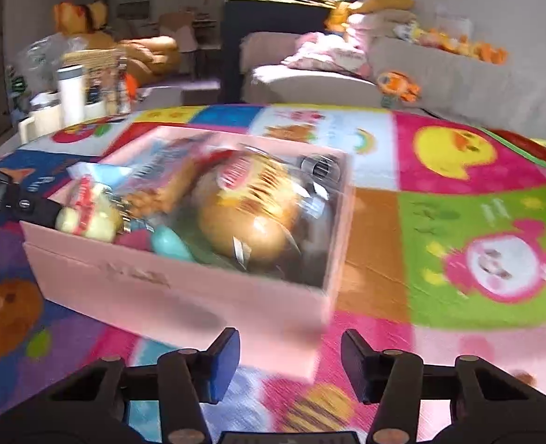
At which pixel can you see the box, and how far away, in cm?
(171, 283), 16.6 cm

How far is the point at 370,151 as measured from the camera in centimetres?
43.2

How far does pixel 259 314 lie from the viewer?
0.161 metres

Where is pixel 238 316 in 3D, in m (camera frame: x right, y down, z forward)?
(-0.017, 0.046, 0.166)

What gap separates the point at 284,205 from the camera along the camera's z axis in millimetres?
195

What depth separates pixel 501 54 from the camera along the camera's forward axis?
3.424ft

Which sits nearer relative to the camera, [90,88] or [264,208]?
[264,208]

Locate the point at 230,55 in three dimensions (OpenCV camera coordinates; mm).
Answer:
(-297, -1144, 2178)

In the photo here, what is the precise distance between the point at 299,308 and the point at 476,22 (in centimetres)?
167.9

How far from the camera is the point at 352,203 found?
356mm

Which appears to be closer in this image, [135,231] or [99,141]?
[135,231]

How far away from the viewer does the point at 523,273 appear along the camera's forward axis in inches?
9.24

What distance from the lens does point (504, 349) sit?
0.625 ft

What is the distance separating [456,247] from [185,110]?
0.445 metres

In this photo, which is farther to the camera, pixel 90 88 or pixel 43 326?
pixel 90 88

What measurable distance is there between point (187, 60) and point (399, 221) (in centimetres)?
390.8

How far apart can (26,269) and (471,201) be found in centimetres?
44.3

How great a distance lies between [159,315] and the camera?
0.596ft

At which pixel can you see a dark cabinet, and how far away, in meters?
[283, 3], 2.024 meters
